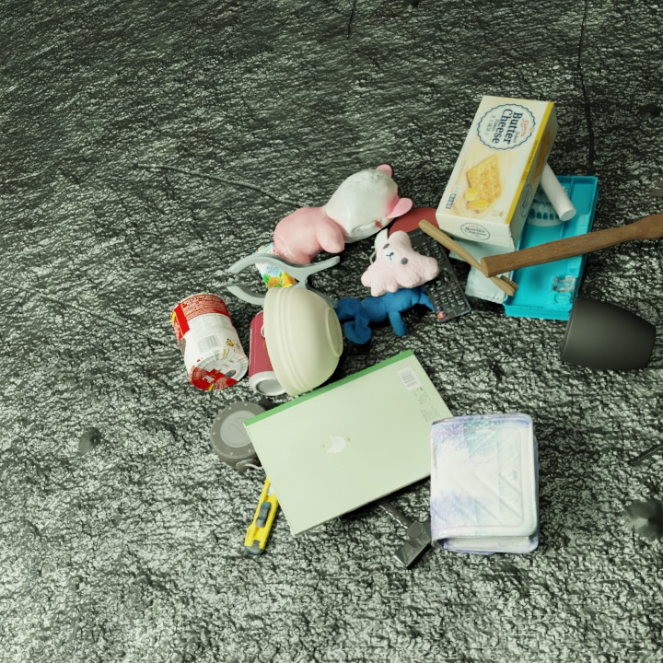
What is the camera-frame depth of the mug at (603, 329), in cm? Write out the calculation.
Opposite edges: (566, 328), (653, 347)
Actual size across the line of sight ≈ 11.2 cm
Size in the image = sqrt((653 - 566)^2 + (347 - 328)^2) = 89 px
Focal length ≈ 840 px
Depth = focal length * actual size / size in the image = 840 * 11.2 / 89 = 105.7 cm
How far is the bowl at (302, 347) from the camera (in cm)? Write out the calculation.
Opposite edges: (297, 284), (297, 396)
Actual size across the line of sight ≈ 15.0 cm
Size in the image = 396 - 284 = 112 px
Depth = focal length * actual size / size in the image = 840 * 15.0 / 112 = 112.5 cm
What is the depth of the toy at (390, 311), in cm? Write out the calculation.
Opposite edges: (339, 320), (432, 305)
Actual size across the line of sight ≈ 13.2 cm
Size in the image = sqrt((432 - 339)^2 + (320 - 305)^2) = 94 px
Depth = focal length * actual size / size in the image = 840 * 13.2 / 94 = 118.0 cm
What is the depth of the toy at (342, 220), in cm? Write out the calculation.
Opposite edges: (276, 255), (395, 183)
Actual size across the line of sight ≈ 20.7 cm
Size in the image = sqrt((395 - 276)^2 + (255 - 183)^2) = 139 px
Depth = focal length * actual size / size in the image = 840 * 20.7 / 139 = 125.1 cm
